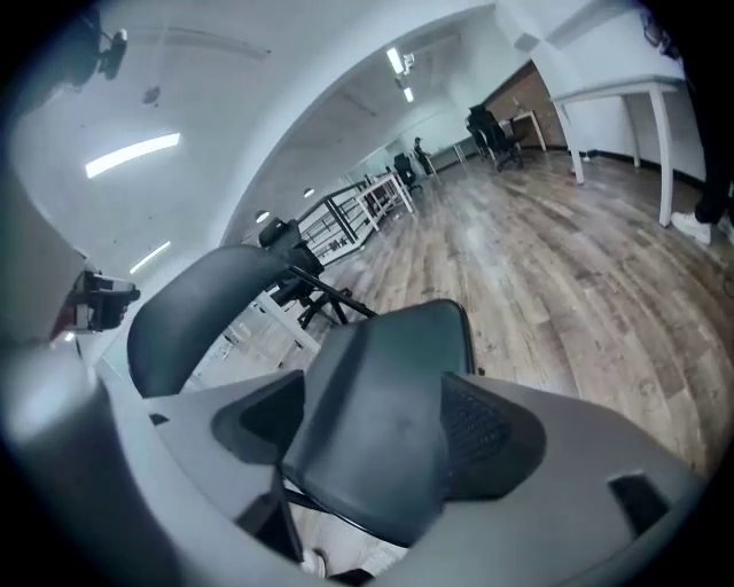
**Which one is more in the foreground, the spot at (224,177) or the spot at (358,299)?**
The spot at (358,299).

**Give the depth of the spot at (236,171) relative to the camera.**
Roughly 252 cm.

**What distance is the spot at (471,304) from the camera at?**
Roughly 78 cm.

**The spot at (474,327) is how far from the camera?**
Roughly 68 cm.

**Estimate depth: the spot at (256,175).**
Roughly 258 cm.

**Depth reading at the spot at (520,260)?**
Roughly 76 cm.

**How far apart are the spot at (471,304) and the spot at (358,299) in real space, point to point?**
Roughly 94 cm.

